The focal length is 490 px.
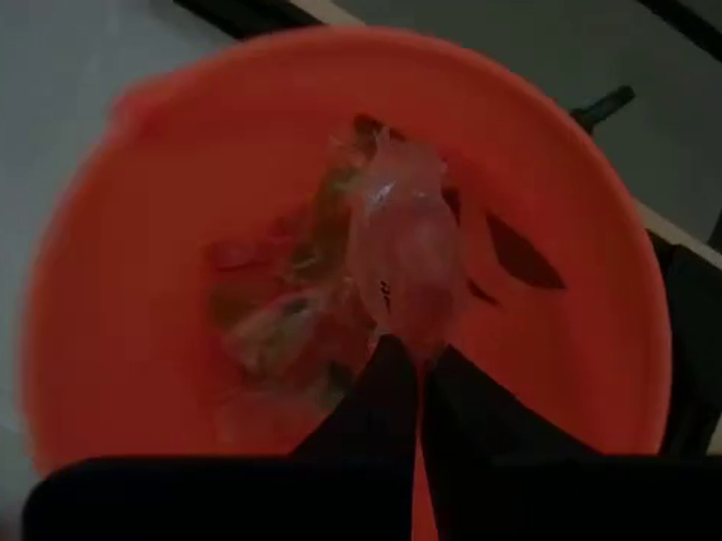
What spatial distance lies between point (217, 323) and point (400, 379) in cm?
10.5

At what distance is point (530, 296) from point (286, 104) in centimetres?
10.0

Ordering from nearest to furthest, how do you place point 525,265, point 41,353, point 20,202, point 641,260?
point 41,353 → point 641,260 → point 525,265 → point 20,202

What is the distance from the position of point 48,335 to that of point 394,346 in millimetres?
73

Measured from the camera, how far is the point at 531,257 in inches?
6.28

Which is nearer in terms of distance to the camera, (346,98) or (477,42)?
(346,98)

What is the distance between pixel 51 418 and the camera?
0.340 ft

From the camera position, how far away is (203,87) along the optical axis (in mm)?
111

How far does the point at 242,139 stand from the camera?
0.14m

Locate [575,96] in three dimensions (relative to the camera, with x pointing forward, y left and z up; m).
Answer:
(1.177, -0.521, 0.422)

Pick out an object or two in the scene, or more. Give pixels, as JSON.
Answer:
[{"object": "clear-wrapped sweet", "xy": [402, 263]}]

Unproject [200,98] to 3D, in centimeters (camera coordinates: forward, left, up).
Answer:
(11.3, 3.7, 3.9)

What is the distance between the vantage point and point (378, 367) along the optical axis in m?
0.09

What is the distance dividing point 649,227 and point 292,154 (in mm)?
188

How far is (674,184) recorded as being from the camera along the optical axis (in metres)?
1.21

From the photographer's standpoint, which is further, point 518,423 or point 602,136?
point 602,136

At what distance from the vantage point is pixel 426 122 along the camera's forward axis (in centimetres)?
14.4

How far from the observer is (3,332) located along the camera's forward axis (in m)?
0.20
